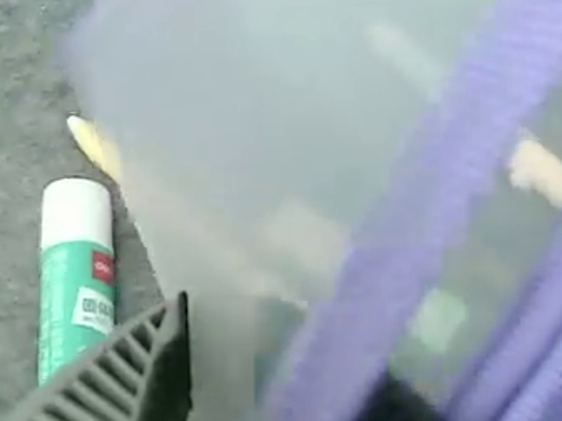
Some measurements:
1. Which sits closer to the camera, the surface at (45, 76) or the surface at (39, 279), in this frame?
the surface at (39, 279)
2. Which sits closer to the camera, the surface at (12, 286) or the surface at (35, 40), in this frame?
the surface at (12, 286)
3. Which sits closer to the camera, the surface at (24, 385) or the surface at (96, 139), in this frame?
the surface at (24, 385)
4. distance from camera to the surface at (106, 386)?
102 mm
